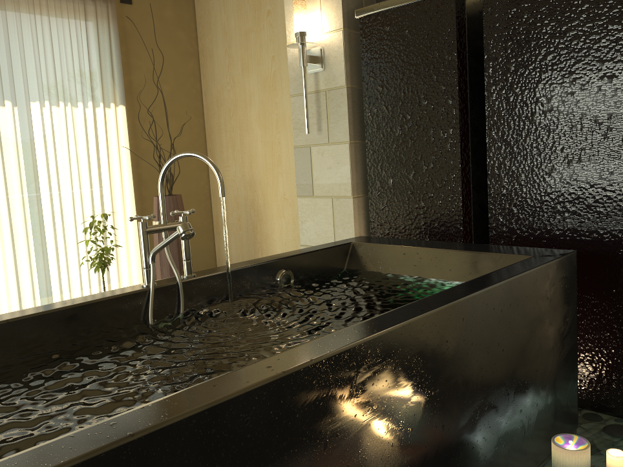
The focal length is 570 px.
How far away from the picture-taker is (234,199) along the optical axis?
457 cm

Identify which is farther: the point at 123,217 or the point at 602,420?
the point at 123,217

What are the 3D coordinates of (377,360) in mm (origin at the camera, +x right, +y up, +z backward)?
(151, -293, -1321)

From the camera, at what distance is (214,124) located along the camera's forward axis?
4.62m

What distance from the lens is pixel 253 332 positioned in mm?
1791

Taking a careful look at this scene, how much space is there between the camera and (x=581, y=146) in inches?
92.3

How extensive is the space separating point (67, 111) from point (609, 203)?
335cm

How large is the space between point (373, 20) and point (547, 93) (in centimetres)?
103

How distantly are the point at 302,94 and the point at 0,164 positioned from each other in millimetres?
1962

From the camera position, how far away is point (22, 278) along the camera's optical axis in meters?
3.74

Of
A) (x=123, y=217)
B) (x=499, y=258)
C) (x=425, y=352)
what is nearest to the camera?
(x=425, y=352)

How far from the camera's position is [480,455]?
169 centimetres

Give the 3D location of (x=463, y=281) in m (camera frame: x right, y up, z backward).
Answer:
(0.60, -0.19, -2.25)

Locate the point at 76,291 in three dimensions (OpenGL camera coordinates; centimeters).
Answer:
(-163, -40, -400)

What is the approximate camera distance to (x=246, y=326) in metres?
1.84

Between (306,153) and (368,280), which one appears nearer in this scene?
(368,280)

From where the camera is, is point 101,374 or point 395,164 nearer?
point 101,374

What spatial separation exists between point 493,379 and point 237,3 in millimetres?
3464

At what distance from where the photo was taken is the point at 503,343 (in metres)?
1.76

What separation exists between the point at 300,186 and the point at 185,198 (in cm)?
144

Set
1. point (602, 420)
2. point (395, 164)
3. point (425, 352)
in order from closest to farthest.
point (425, 352) < point (602, 420) < point (395, 164)

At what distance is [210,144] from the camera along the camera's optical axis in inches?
185

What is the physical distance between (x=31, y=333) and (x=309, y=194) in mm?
2028
